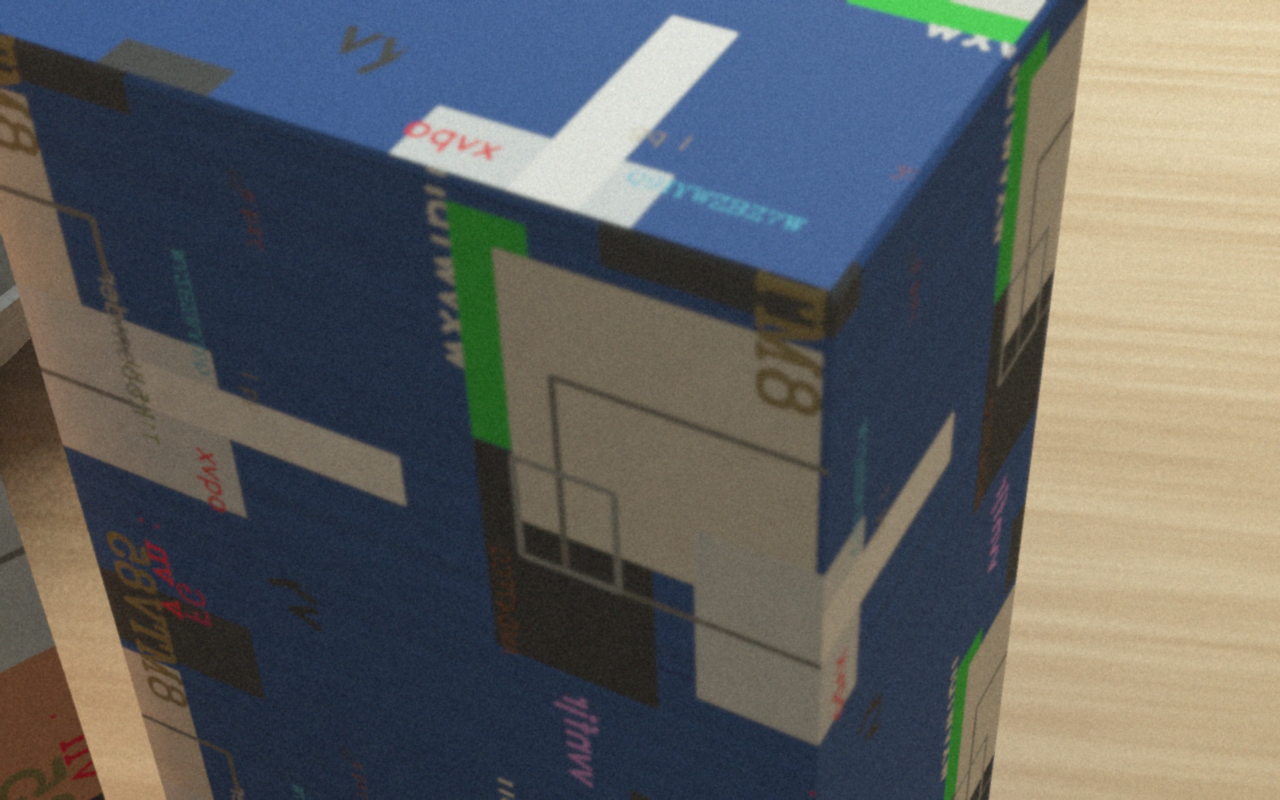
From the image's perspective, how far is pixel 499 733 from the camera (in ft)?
0.856

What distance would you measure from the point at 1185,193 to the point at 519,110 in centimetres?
28.1

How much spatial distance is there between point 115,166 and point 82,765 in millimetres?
109

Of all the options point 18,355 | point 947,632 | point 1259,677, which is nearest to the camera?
point 947,632

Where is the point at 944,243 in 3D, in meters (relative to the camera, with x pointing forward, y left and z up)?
(0.215, -0.030, 0.016)

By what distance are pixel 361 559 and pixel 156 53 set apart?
0.212 ft

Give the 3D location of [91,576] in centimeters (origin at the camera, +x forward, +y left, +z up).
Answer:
(38.8, 9.9, -3.2)

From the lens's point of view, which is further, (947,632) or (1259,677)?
(1259,677)

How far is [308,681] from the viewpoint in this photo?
0.276 m

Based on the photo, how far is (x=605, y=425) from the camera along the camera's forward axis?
0.215 metres

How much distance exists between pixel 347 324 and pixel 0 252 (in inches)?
9.70

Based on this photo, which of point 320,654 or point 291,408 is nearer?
point 291,408

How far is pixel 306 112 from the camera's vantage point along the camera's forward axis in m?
0.213

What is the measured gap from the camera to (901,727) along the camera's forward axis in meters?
0.263

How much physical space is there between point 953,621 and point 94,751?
159 mm

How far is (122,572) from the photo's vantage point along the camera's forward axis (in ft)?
0.926

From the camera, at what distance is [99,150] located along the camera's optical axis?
8.98 inches

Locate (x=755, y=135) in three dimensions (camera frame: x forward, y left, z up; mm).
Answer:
(207, -11, 25)

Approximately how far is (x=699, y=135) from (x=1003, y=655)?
12.5 cm

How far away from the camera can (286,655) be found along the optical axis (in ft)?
0.900

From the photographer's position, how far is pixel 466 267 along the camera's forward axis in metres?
0.211

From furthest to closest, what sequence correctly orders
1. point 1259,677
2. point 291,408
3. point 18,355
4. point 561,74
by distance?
point 18,355 → point 1259,677 → point 291,408 → point 561,74
